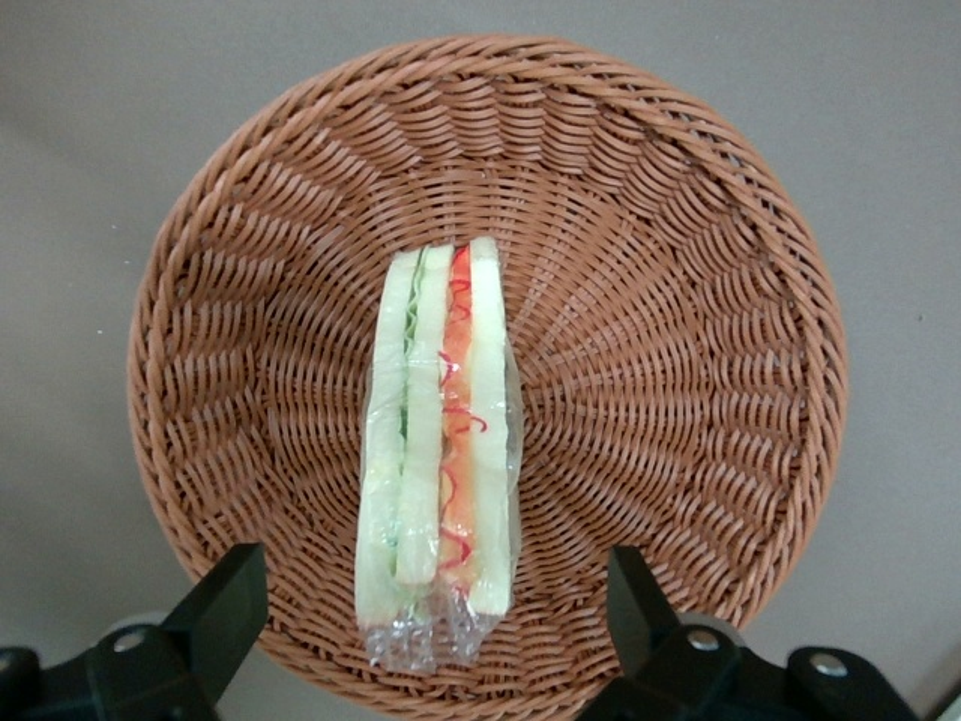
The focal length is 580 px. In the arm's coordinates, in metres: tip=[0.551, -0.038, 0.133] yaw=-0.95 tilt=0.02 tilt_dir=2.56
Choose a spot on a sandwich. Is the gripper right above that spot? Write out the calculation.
Sandwich: pixel (439, 451)
Spot straight below the gripper: (445, 530)
Gap right in the image ~ -0.003 m
Gap up in the image ~ 0.020 m
Image right, in the arm's axes = (cos(yaw), sin(yaw)) = (cos(-0.95), sin(-0.95)) = (0.582, -0.813)
Image up, in the arm's axes = (-sin(yaw), cos(yaw)) = (0.813, 0.582)
Move = gap right * image right + gap up * image up = -0.003 * (0.582, -0.813) + 0.020 * (0.813, 0.582) = (0.015, 0.014) m
New position = tip + move = (0.551, -0.038) + (0.015, 0.014) = (0.566, -0.024) m
Distance to move = sqrt(0.015**2 + 0.014**2) = 0.021 m
Lined up (within 0.02 m)? 0.021 >= 0.02, so no
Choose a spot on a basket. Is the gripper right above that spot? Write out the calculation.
Basket: pixel (676, 376)
Spot straight below the gripper: (445, 530)
Gap right in the image ~ 0.100 m
Gap up in the image ~ 0.028 m
Image right, in the arm's axes = (cos(yaw), sin(yaw)) = (cos(-0.95), sin(-0.95)) = (0.582, -0.813)
Image up, in the arm's axes = (-sin(yaw), cos(yaw)) = (0.813, 0.582)
Move = gap right * image right + gap up * image up = 0.100 * (0.582, -0.813) + 0.028 * (0.813, 0.582) = (0.081, -0.065) m
New position = tip + move = (0.551, -0.038) + (0.081, -0.065) = (0.632, -0.103) m
Distance to move = sqrt(0.081**2 + (-0.065)**2) = 0.104 m
Lined up (within 0.02 m)? 0.104 >= 0.02, so no
